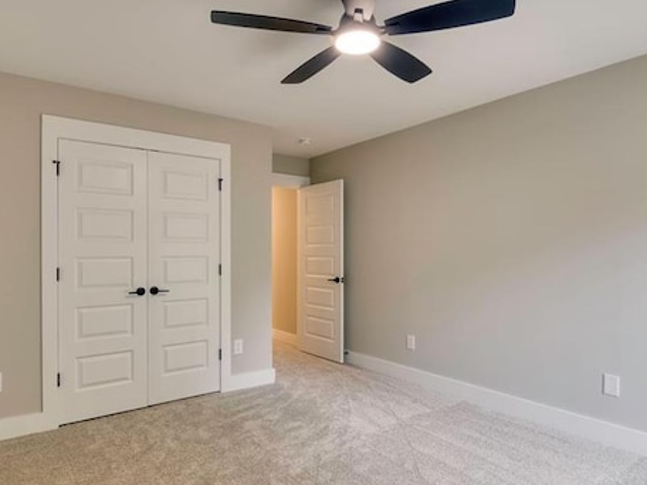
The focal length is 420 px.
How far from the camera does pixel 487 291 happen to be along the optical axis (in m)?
3.53

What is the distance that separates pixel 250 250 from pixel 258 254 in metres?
0.10

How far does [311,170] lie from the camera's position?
5405 mm

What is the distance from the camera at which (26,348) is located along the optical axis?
281cm

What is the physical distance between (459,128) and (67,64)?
3047mm

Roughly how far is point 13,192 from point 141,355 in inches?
58.4

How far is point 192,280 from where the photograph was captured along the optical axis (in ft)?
11.7

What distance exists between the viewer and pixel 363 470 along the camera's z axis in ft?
7.82

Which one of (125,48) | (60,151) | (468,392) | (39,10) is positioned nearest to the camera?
(39,10)

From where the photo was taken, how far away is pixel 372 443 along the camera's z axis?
2728mm

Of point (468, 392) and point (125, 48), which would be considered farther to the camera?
point (468, 392)

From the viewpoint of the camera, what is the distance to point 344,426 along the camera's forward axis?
299 cm

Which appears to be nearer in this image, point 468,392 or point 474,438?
point 474,438

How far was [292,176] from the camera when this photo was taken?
207 inches

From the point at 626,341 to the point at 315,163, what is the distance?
366 centimetres

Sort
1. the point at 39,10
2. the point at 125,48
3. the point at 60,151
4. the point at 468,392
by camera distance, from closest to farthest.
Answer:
the point at 39,10 → the point at 125,48 → the point at 60,151 → the point at 468,392

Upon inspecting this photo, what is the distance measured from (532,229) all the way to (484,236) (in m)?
0.40

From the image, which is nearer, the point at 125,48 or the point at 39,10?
the point at 39,10

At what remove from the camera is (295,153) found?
5.19m

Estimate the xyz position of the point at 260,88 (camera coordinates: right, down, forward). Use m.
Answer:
(-0.47, -1.14, 3.11)

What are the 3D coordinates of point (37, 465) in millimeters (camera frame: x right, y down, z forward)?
(-1654, 1291, 2365)

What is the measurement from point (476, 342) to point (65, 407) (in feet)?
10.5

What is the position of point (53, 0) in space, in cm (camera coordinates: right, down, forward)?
(-131, -117, 199)
